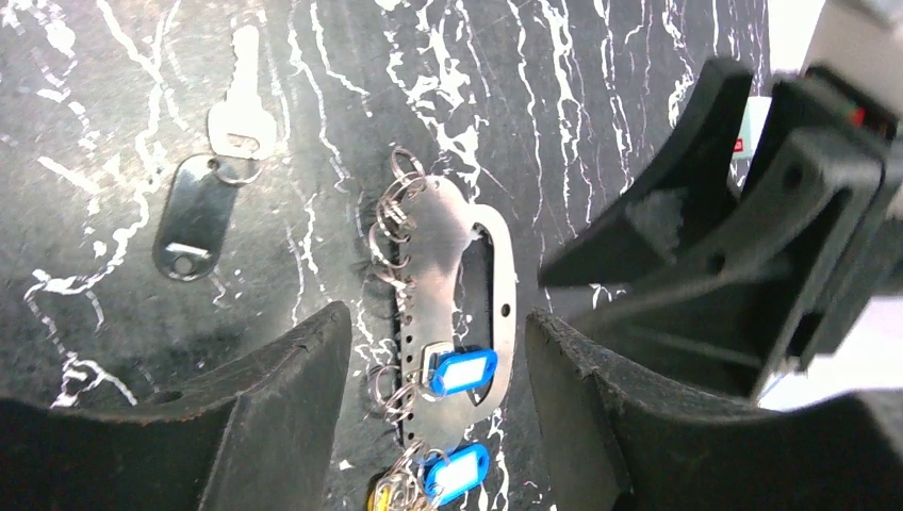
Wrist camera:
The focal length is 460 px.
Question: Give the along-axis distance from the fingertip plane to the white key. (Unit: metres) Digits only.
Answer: 0.077

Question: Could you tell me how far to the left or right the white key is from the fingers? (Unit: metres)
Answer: left: 0.079

